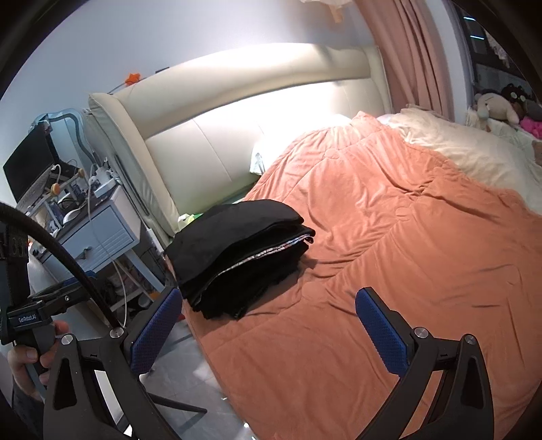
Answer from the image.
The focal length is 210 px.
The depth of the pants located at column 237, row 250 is 45.6 cm.
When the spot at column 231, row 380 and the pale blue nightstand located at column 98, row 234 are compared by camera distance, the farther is the pale blue nightstand located at column 98, row 234.
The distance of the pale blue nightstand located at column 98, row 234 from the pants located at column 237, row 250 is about 49.8 cm.
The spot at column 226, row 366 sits 33.3 cm from the camera.
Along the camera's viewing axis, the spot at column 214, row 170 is 87.6 cm out.
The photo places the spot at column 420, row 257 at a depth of 47.1 cm.
